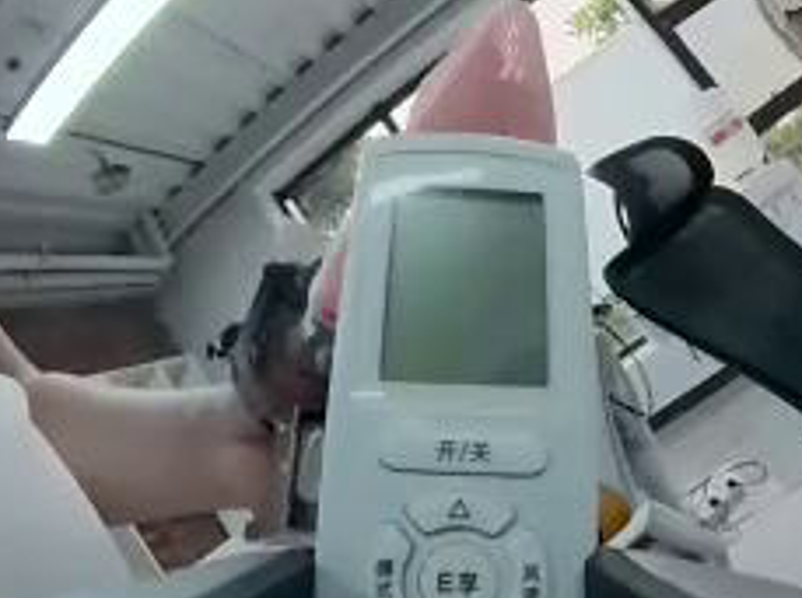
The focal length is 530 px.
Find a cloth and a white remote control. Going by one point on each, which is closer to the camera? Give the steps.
Cloth: at (488, 78), depth ≈ 13.1 cm
White remote control: at (457, 498), depth ≈ 9.0 cm
Compare the depths: 9.0 < 13.1
Closer: white remote control
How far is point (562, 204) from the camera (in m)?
0.100
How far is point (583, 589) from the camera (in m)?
0.087
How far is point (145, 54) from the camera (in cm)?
223.1
